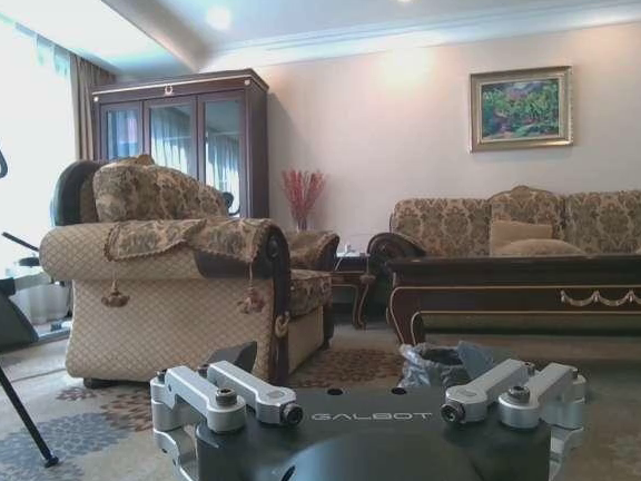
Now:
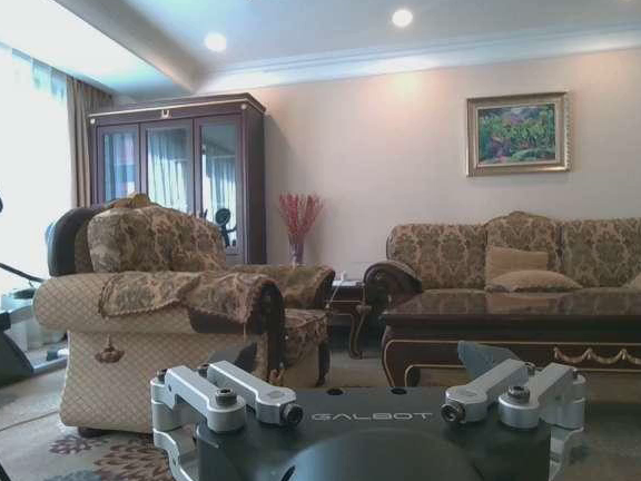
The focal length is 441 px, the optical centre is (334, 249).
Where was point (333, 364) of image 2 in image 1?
[337, 332]
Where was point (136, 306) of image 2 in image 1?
[142, 250]
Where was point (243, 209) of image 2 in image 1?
[246, 185]
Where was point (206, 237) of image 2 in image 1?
[210, 201]
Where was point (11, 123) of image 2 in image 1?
[15, 97]
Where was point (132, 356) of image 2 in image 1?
[138, 306]
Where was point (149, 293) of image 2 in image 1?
[155, 236]
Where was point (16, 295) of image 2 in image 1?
[21, 262]
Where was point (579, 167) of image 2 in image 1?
[582, 141]
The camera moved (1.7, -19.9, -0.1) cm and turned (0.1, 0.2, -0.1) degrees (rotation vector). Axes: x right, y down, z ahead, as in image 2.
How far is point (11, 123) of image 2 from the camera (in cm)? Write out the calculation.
In image 1: (15, 97)
Lens distortion: small
With the camera's turn undone = (15, 97) rotated by (-0.1, -0.2, 0.1) degrees = (13, 97)
Shift in y = 97 - 123 = -26 px
Pixels from centre = 97 - 249 = -152 px
Depth = (focal length × move down - pixels from centre × move ahead) / shift = (441 × (-19.9) - (-152) × (-0.1)) / (-26) = (-8775.9 - 15.2) / (-26) = -8791.1 / (-26) = 338.1 cm
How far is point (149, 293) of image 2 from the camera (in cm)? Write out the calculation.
In image 1: (155, 236)
Lens distortion: small
With the camera's turn undone = (155, 236) rotated by (-0.1, -0.2, 0.1) degrees = (153, 236)
Shift in y = 236 - 293 = -57 px
Pixels from centre = 236 - 249 = -13 px
Depth = (focal length × move down - pixels from centre × move ahead) / shift = (441 × (-19.9) - (-13) × (-0.1)) / (-57) = (-8775.9 - 1.3) / (-57) = -8777.2 / (-57) = 154.0 cm
